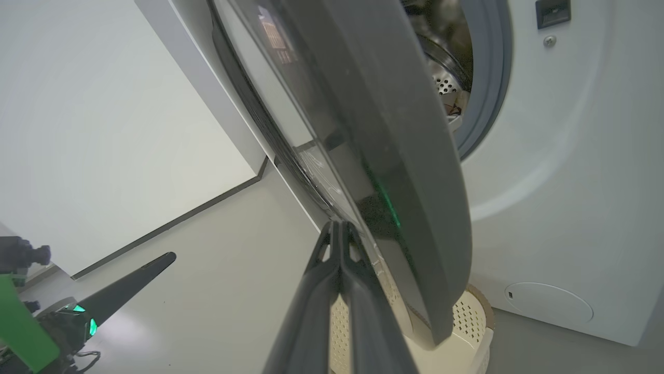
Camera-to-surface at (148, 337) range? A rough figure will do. Estimated at 79 centimetres.
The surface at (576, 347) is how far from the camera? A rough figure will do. Approximately 34 centimetres.
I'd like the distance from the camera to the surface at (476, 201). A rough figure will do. Its depth is about 32 centimetres.
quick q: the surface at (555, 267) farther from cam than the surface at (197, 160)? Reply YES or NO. NO
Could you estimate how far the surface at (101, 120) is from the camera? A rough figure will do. About 127 centimetres from the camera.
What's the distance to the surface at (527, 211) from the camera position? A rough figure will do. It's about 28 centimetres away.
